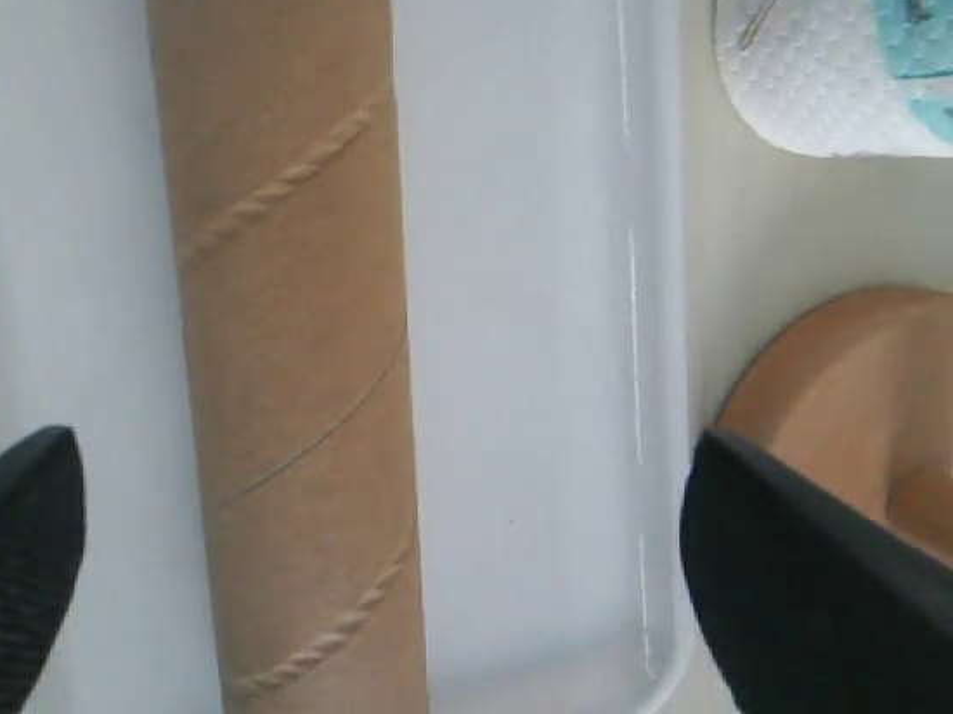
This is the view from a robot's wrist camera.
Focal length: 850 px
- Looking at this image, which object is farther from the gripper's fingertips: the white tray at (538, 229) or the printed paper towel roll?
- the printed paper towel roll
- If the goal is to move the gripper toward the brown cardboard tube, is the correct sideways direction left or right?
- left
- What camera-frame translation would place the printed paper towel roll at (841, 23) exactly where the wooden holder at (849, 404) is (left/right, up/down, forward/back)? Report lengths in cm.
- right by 3.1 cm, down by 9.6 cm, forward by 5.5 cm
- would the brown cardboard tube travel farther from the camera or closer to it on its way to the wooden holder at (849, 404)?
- farther
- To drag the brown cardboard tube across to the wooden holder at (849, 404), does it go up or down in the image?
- down
